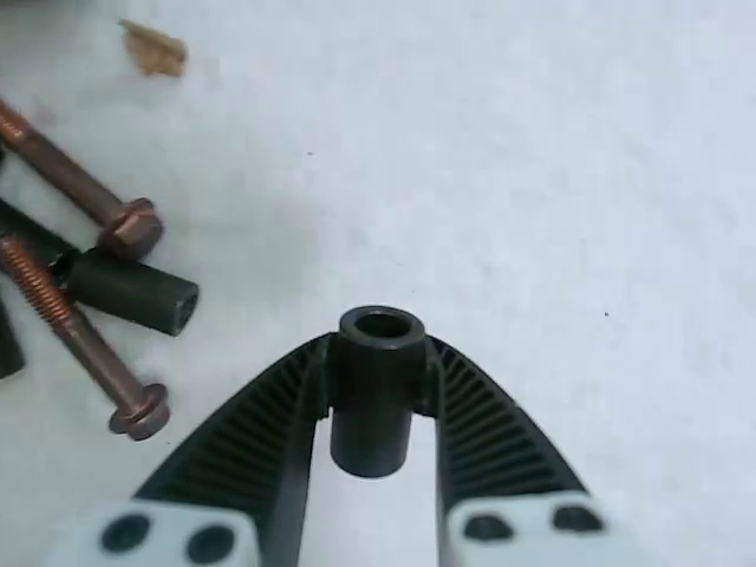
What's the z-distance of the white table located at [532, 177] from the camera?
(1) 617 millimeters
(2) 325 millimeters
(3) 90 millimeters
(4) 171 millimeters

(4)

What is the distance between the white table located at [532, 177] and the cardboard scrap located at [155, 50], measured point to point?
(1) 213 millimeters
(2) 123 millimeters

(2)

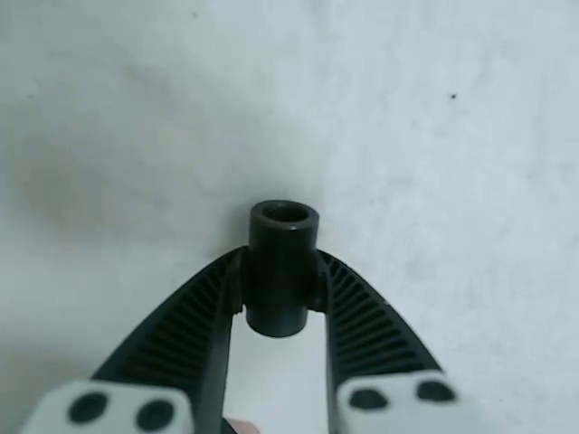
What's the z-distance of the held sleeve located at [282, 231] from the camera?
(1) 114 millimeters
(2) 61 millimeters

(1)

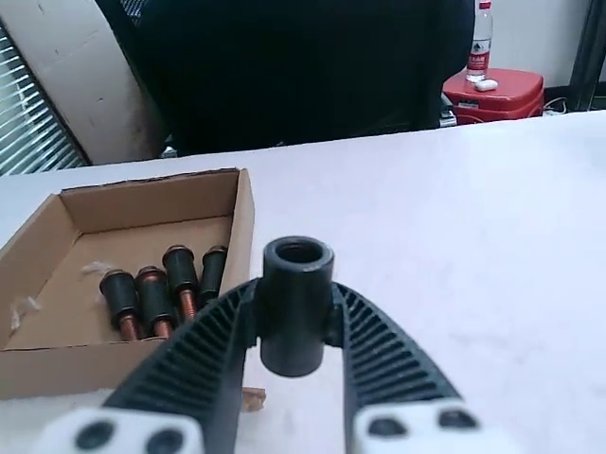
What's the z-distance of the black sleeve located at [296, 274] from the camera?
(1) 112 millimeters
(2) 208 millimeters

(1)

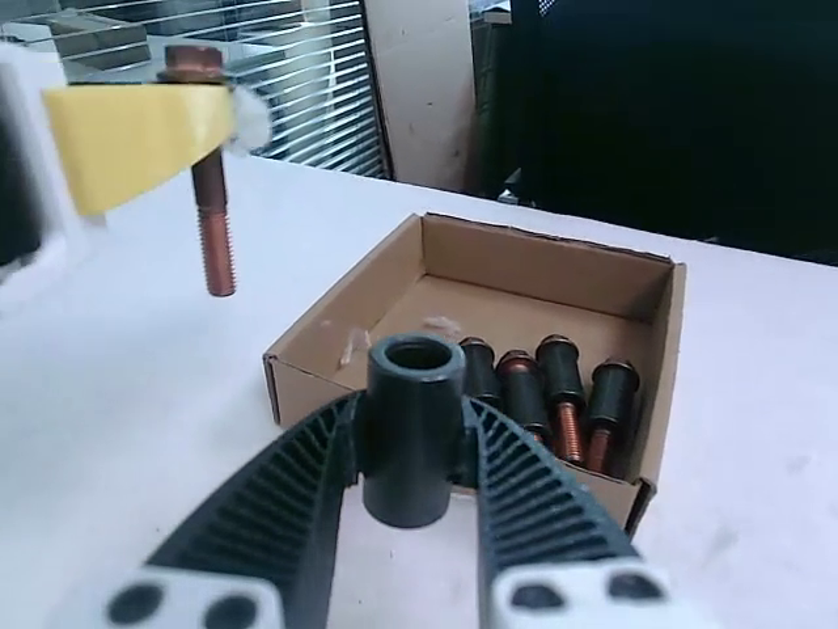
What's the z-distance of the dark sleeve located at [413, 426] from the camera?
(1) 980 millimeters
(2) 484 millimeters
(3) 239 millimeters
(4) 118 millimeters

(4)

